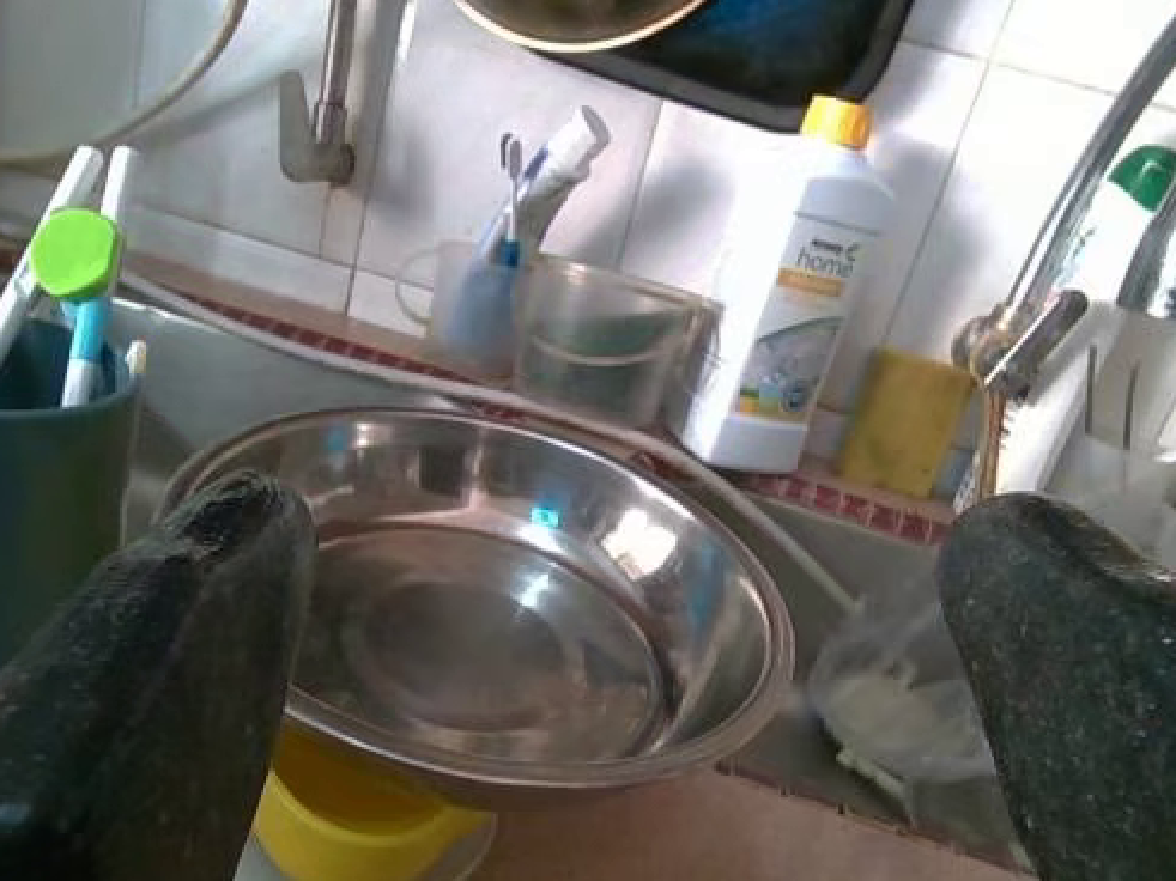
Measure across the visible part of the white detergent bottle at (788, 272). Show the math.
Actual size ≈ 22.3 cm
Opposite edges: (718, 466), (851, 104)
Apparent size = √((851 - 718)² + (466 - 104)²) = 386 px
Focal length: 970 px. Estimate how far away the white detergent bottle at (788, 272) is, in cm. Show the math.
Distance from the camera = focal length · actual size / apparent size = 970 · 22.3 / 386 = 56.0 cm
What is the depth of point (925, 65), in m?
0.599
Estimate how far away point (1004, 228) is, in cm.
61.6
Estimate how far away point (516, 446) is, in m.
0.276
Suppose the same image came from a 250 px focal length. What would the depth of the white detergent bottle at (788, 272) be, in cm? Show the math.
Distance from the camera = focal length · actual size / apparent size = 250 · 22.3 / 386 = 14.4 cm
